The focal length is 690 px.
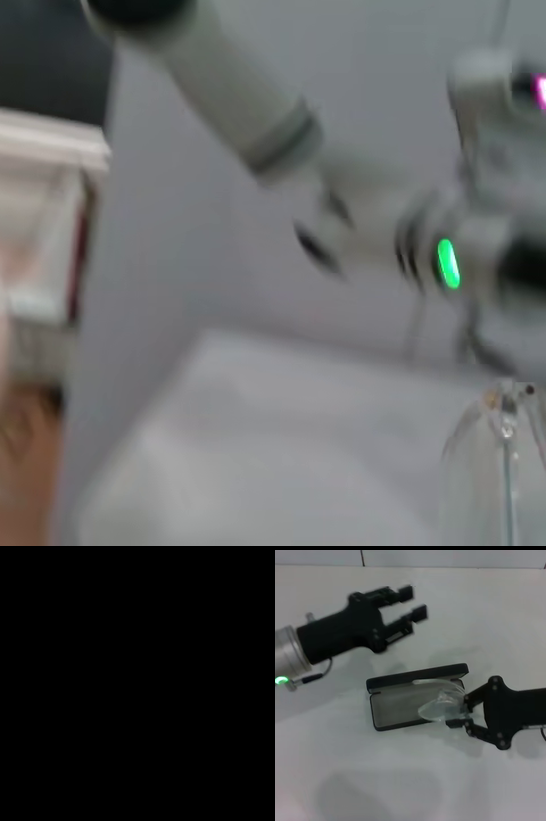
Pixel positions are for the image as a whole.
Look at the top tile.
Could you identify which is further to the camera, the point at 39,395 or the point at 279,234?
the point at 39,395

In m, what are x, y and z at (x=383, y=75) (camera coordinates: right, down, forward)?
(0.108, -0.192, 0.670)

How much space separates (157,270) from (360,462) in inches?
13.09

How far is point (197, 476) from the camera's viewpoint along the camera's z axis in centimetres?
46.6

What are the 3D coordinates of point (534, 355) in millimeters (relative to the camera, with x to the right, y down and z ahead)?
(276, 87, 719)

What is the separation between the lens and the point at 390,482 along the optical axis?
19.66 inches

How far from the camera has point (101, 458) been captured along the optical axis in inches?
32.27

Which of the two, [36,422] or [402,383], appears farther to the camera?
[36,422]

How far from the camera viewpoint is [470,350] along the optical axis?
2.377 ft

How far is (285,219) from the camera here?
0.72 meters

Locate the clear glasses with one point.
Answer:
[515,471]

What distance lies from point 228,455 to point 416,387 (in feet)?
0.87

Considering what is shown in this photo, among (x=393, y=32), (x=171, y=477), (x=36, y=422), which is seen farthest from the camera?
(x=36, y=422)

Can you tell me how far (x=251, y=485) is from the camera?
465 mm

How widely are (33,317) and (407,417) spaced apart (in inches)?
57.05

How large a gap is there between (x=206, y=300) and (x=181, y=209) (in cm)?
10.3

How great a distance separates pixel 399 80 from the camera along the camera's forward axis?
2.195 feet

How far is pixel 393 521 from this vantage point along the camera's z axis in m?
0.45
